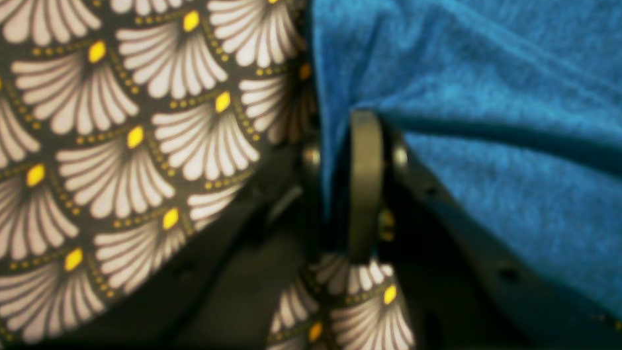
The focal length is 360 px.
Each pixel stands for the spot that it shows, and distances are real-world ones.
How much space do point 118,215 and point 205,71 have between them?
0.051 m

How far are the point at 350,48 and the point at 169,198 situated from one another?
7.3 centimetres

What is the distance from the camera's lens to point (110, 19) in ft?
0.366

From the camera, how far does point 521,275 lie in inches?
2.42

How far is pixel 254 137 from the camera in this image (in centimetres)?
11.9

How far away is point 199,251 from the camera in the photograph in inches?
2.77

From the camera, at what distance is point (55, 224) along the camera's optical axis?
11.4 cm

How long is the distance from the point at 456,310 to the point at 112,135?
0.106 m

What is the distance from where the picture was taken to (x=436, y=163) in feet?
0.375

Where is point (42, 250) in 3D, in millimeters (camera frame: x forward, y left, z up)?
(114, 79, -22)

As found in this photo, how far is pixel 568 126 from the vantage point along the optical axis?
0.369 ft

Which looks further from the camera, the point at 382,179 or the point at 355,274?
the point at 355,274

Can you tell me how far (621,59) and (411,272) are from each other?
11.7cm

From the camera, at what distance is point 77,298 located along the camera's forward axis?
0.116 metres

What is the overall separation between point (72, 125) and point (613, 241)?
18.3 cm

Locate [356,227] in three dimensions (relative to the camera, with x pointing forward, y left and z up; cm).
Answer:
(9.9, -1.3, -1.5)

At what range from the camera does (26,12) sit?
0.109 metres

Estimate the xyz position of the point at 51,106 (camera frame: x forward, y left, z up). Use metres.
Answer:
(0.112, 0.076, 0.020)
